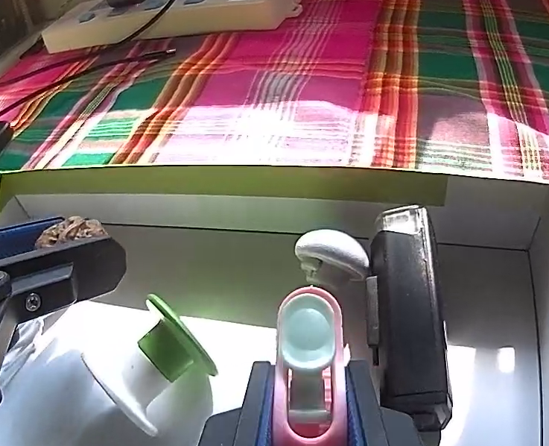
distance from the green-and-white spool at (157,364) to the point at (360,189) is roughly 0.09 m
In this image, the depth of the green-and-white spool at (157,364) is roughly 0.13 m.
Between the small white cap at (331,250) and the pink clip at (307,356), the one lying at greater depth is the small white cap.
